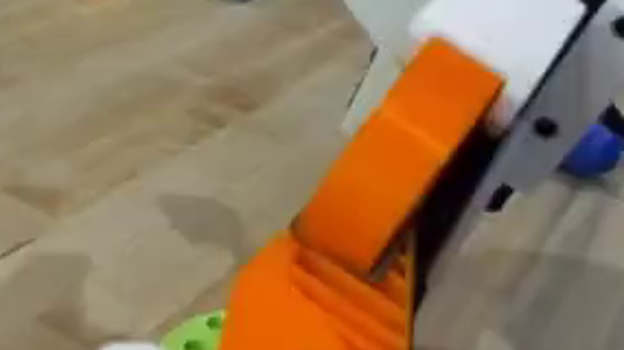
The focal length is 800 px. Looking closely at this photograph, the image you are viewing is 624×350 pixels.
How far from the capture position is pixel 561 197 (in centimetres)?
56.1

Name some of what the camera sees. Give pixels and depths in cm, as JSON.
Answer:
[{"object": "holder", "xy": [195, 344], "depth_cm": 35.2}]

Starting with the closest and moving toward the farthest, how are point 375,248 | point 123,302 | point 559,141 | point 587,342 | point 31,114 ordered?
point 375,248 → point 559,141 → point 123,302 → point 587,342 → point 31,114

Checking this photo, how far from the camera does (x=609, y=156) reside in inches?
22.35

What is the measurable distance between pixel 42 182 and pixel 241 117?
0.519 ft

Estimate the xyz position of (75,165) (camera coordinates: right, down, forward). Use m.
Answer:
(-0.143, -0.005, 0.485)

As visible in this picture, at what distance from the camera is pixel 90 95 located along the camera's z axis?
0.556 metres

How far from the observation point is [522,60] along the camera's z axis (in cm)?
18.6

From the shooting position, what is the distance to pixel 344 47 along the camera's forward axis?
0.710 meters

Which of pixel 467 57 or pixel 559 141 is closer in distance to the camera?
pixel 467 57

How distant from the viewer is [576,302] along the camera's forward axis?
462 millimetres

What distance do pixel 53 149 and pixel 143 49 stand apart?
0.163 m

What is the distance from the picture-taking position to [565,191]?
568 millimetres

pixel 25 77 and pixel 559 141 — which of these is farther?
pixel 25 77

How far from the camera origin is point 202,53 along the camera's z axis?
64.4cm

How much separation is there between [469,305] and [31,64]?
0.354 meters

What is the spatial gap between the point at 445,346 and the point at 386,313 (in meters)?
0.265

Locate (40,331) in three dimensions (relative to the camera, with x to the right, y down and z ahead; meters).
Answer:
(-0.127, 0.073, 0.367)
